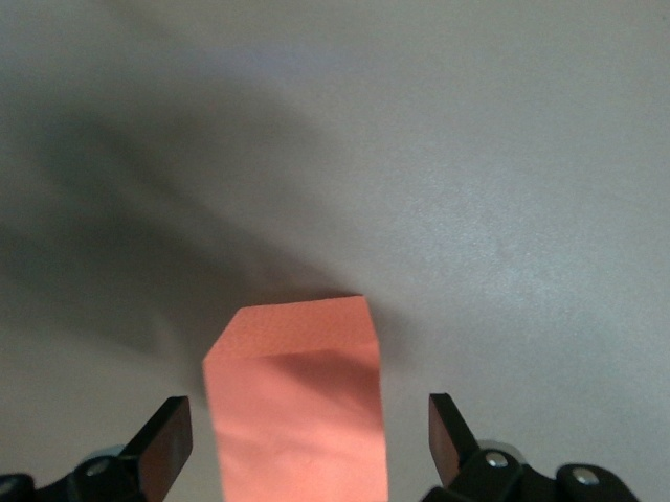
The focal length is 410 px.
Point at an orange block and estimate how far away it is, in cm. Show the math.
Position in the image: (291, 368)
Edge pixels: (210, 409), (379, 398)
Span in pixels = sqrt((379 - 210)^2 + (409 - 398)^2) = 169 px
True span ≈ 5.7 cm
Distance from the camera = focal length * true span / span in pixels = 410 * 5.7 / 169 = 13.8 cm
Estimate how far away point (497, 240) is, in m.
0.19
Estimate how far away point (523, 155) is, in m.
0.18
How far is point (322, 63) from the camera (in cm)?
17.6
